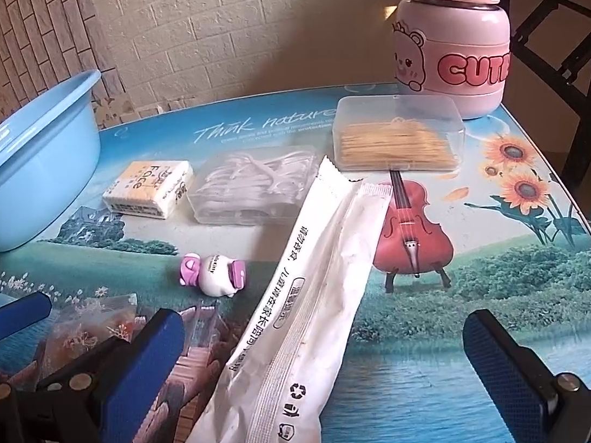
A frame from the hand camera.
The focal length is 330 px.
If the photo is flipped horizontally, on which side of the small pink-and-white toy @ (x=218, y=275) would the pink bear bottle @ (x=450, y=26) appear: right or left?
Left.

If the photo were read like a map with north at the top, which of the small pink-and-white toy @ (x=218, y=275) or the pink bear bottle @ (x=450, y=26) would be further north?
The pink bear bottle.

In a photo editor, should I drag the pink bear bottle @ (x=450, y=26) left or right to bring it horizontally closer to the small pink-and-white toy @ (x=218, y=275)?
Left.

